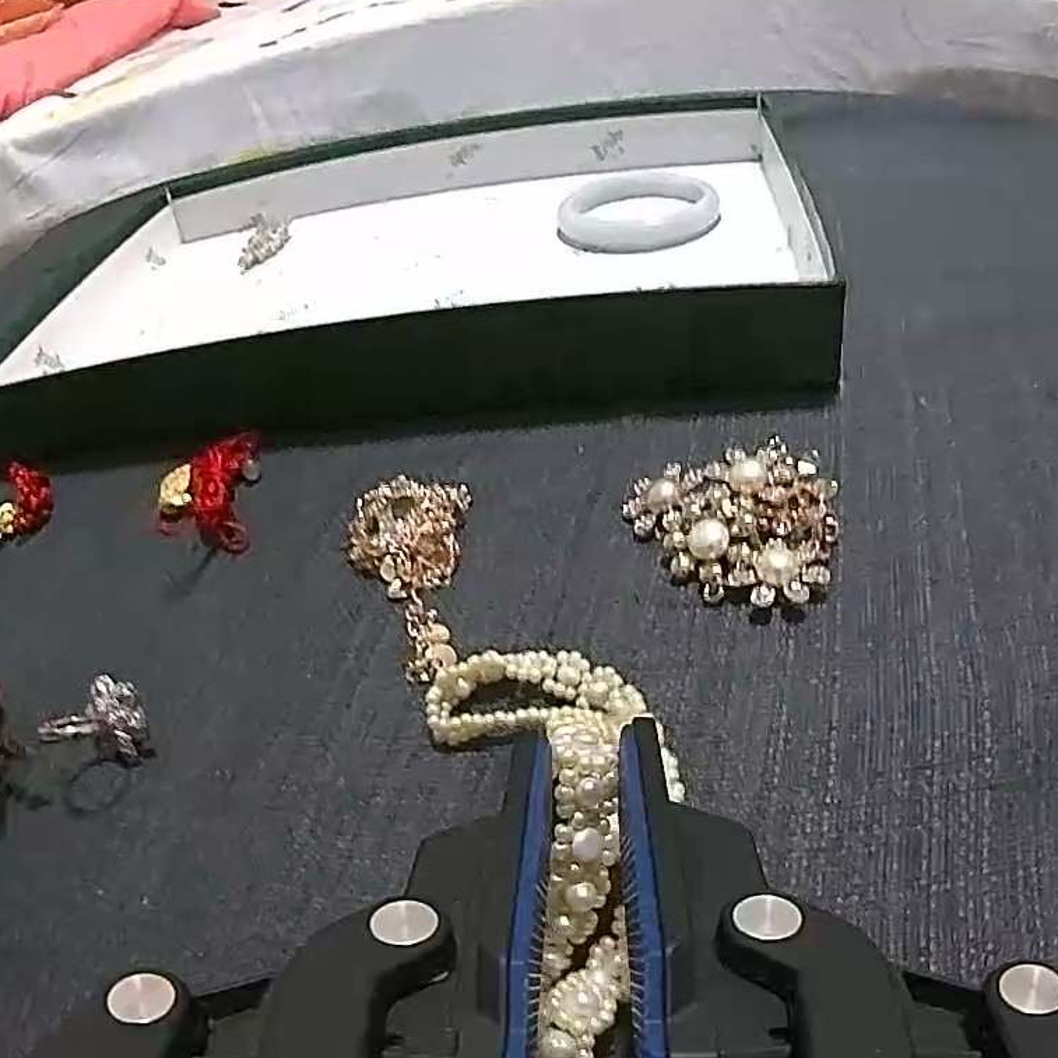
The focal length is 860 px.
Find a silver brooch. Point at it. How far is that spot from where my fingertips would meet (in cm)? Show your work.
Where the fingertips would meet: pixel (592, 779), depth: about 12.9 cm
Silver brooch: pixel (749, 523), depth: about 19.1 cm
Ahead = object depth - fingertip depth = 19.1 - 12.9 = 6.2 cm
Right of the fingertips: about 3.6 cm
Down from the fingertips: about -4.1 cm
Total distance = sqrt(ahead^2 + right^2 + down^2) = sqrt(6.2^2 + 3.6^2 + (-4.1)^2) = 8.3 cm
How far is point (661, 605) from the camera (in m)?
0.19
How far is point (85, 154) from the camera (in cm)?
66.1
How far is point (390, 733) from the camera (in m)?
0.17
